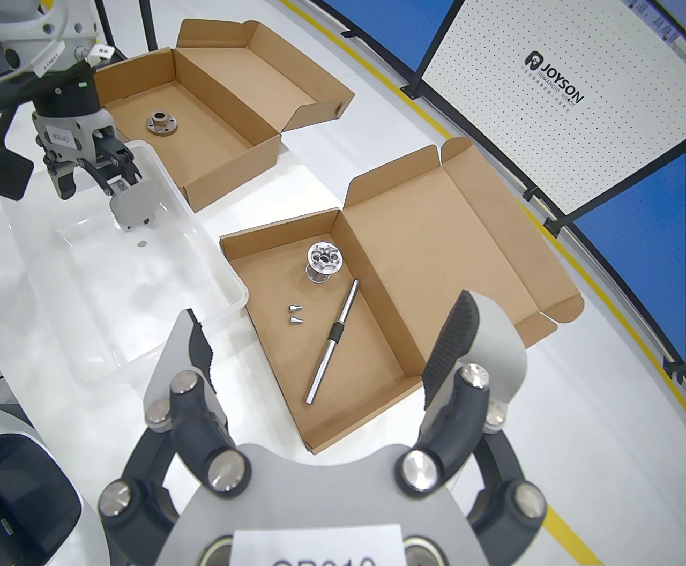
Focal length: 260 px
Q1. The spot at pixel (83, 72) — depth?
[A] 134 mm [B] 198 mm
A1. [B] 198 mm

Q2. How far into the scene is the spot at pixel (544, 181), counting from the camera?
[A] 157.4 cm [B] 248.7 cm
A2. [A] 157.4 cm

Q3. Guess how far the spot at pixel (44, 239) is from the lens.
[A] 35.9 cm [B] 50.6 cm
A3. [A] 35.9 cm

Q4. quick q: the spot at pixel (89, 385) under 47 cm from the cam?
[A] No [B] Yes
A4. [B] Yes

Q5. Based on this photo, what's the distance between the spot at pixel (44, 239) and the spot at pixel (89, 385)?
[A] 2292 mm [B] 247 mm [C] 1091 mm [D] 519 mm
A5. [B] 247 mm

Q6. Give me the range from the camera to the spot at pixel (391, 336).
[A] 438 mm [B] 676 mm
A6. [A] 438 mm

